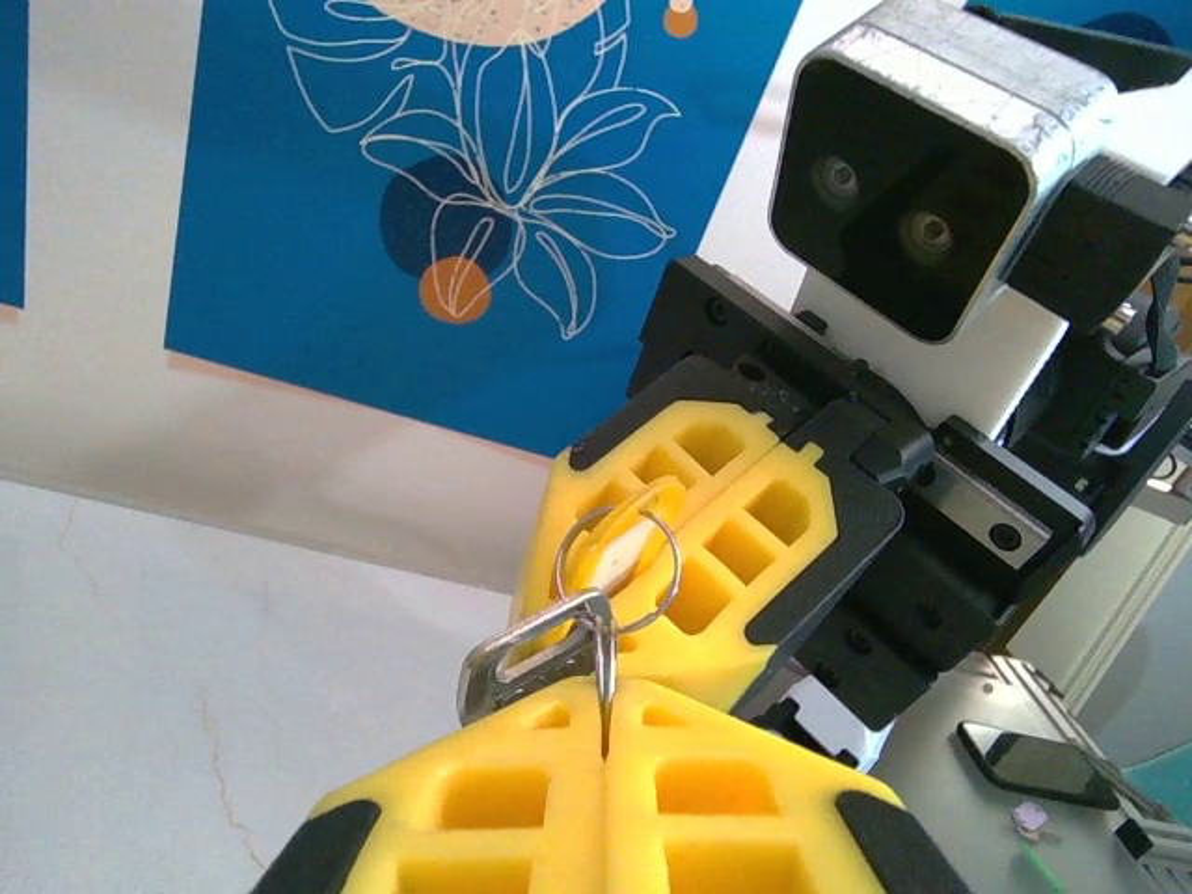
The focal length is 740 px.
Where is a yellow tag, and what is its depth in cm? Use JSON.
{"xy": [623, 544], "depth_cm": 12.4}
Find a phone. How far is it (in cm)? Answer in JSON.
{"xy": [1040, 768], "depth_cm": 77.0}
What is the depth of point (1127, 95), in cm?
10.3
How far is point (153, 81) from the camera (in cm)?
54.5
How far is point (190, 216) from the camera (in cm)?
59.2
